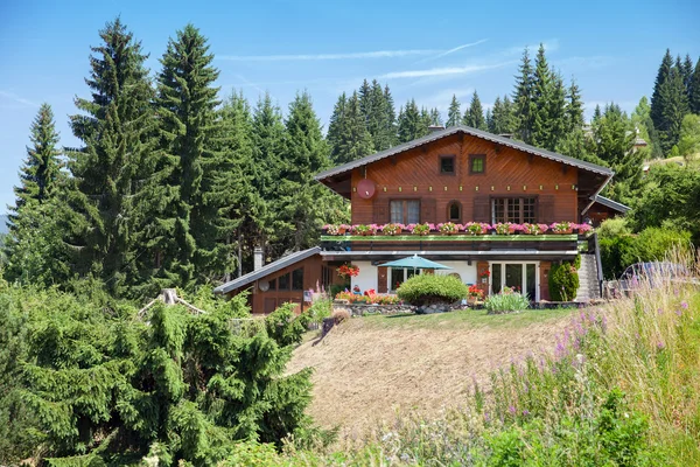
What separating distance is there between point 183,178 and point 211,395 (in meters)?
31.5

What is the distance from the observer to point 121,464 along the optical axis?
12.3 meters

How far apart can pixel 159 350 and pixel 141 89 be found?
3053cm

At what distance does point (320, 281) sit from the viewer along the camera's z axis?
36844 millimetres

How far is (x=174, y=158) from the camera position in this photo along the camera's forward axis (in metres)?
42.1

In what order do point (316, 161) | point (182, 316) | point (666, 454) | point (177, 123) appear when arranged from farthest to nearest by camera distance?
point (316, 161) → point (177, 123) → point (182, 316) → point (666, 454)

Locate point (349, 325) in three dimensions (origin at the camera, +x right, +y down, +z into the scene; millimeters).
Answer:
(-20, 3110, 26375)

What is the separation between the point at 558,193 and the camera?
34.1 m

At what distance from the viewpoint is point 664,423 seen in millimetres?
7227

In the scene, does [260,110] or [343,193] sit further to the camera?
[260,110]

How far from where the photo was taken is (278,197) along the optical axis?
179 ft

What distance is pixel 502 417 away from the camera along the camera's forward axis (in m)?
8.98

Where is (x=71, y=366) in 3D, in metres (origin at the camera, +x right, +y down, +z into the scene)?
(-4.83, 2.30, 13.48)

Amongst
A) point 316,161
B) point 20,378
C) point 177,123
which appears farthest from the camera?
point 316,161

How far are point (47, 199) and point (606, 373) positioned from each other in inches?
1976

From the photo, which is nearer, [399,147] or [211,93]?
[399,147]

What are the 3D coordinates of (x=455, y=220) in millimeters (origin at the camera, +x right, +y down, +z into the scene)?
(4745, -603, 34906)

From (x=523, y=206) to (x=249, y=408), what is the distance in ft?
77.2

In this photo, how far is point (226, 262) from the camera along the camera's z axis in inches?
1813

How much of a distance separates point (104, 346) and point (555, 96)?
67.7 metres

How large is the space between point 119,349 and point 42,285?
2197 cm

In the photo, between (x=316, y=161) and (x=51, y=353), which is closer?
(x=51, y=353)

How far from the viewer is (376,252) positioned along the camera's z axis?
32.6 metres
